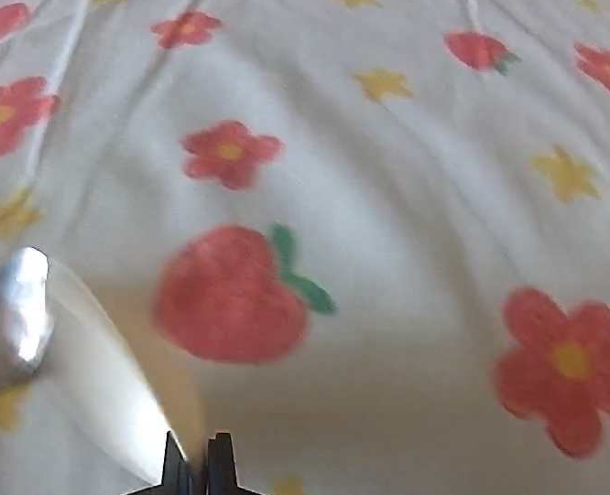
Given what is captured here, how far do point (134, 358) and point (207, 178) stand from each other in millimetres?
88

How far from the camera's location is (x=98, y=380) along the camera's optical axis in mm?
134

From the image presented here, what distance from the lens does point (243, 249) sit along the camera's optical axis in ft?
0.588

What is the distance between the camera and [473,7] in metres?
0.287

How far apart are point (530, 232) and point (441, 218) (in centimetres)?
3.4

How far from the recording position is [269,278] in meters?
0.173

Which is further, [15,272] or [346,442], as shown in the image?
[15,272]

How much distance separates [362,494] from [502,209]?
11.2 cm

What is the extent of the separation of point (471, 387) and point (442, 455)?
0.022 m

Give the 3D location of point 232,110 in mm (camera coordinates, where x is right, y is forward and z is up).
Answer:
(-28, 221, 55)

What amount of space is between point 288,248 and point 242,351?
0.039m

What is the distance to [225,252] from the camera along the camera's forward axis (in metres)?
0.178

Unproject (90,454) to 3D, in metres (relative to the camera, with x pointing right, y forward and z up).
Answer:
(-0.057, 0.136, -0.055)

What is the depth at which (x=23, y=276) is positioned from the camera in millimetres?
163

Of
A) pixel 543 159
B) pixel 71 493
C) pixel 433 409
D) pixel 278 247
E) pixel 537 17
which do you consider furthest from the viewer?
pixel 537 17

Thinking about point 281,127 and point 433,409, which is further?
point 281,127

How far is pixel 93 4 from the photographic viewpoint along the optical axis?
0.280 meters

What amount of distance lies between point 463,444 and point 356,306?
0.051 m

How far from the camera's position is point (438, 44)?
10.17 inches

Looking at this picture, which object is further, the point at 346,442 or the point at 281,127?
the point at 281,127

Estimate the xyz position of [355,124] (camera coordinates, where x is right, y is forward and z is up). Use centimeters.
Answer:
(2.1, 21.8, 4.8)

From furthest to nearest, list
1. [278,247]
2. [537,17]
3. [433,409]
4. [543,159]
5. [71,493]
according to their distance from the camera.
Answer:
[537,17] → [543,159] → [278,247] → [433,409] → [71,493]

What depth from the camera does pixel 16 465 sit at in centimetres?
13.2
